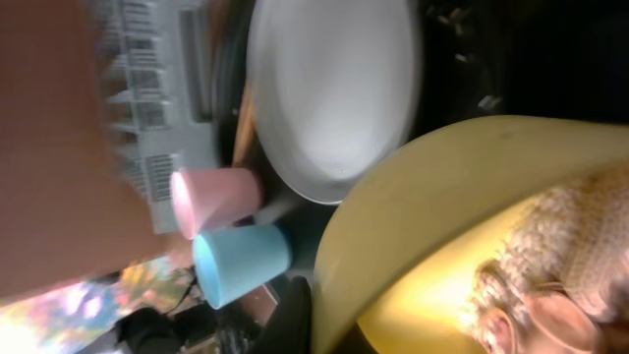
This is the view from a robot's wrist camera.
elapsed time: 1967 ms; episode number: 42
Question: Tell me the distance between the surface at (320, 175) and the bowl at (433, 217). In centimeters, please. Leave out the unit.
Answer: 21.5

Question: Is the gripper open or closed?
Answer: Can't tell from this view.

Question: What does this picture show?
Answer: A blurry, tilted view shows a large yellow curved object with beige textured things inside it, a white round dish, a pink cup and a light blue cup, and a grey rack-like object on a dark surface.

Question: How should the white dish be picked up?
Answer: Grip it gently by its rim and keep it level.

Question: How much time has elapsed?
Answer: 1967 ms

